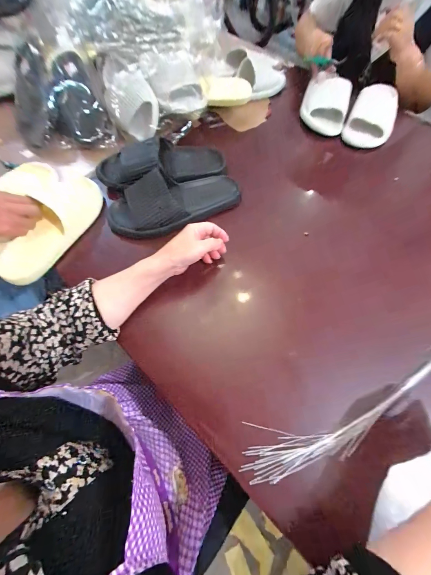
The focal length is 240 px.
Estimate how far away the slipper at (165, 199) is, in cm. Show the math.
Edges: (111, 230), (235, 182)
Real size parallel to the image plane ~ 27.7 cm
Size in the image = sqrt((235 - 111)**2 + (230 - 182)**2) = 133 px
Depth = focal length * real size / size in the image = 240 * 27.7 / 133 = 50.0 cm
